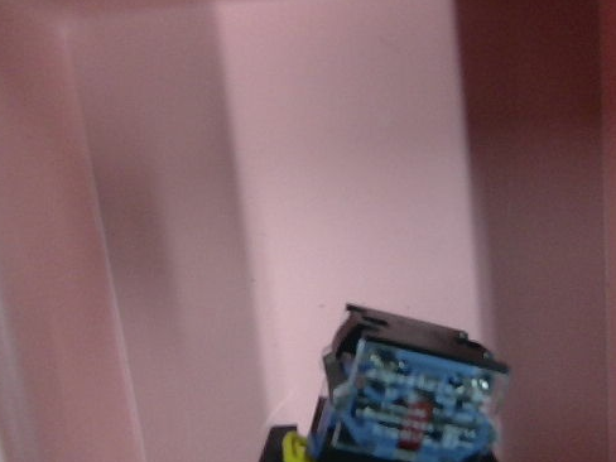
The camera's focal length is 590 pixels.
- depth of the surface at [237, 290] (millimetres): 250
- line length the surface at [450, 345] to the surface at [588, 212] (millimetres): 161
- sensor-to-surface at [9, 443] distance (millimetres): 161
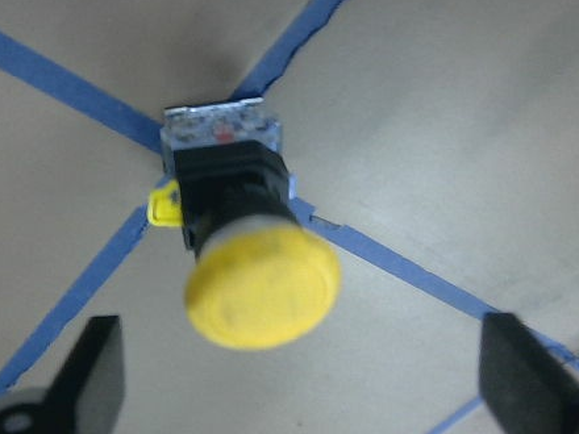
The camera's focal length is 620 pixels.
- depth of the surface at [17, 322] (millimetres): 236
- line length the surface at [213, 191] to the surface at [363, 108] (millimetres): 71
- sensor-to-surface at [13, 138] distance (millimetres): 186
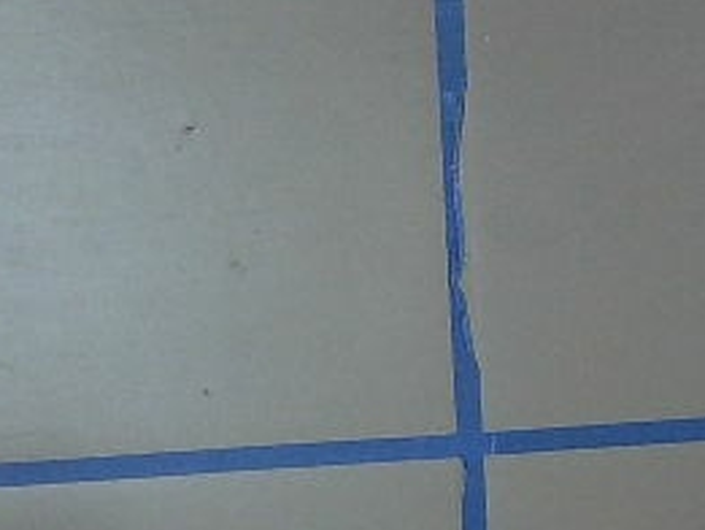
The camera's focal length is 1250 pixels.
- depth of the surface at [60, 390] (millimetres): 487
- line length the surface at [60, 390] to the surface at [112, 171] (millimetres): 89
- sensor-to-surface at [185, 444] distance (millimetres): 491
